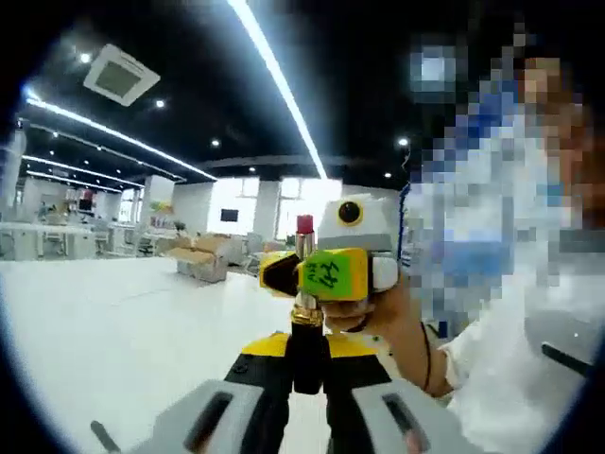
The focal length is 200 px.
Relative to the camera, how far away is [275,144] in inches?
148.81

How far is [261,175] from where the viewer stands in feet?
17.085

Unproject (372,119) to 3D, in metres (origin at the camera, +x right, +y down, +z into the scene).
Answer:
(1.032, -1.869, 2.609)

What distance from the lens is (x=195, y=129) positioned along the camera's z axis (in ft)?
9.881

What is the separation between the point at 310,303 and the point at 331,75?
2.683 metres

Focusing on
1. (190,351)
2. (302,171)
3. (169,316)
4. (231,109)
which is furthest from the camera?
(302,171)

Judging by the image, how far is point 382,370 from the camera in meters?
0.064

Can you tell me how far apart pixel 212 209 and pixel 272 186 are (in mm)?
1934

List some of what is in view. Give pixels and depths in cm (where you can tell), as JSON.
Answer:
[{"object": "lipstick", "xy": [306, 333], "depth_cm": 8.9}, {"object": "white table", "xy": [113, 322]}]

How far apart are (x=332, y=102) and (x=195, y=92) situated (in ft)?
6.729

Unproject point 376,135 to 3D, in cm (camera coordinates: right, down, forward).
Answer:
(122.6, -181.6, 303.3)

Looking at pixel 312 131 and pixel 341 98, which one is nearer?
pixel 341 98

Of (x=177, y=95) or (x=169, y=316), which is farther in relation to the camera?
(x=177, y=95)

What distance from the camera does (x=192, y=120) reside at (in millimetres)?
2716

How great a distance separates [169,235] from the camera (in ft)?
12.243

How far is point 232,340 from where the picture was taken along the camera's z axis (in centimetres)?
35.5

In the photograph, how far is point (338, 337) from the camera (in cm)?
9.7

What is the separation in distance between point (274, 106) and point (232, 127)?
1.064 metres
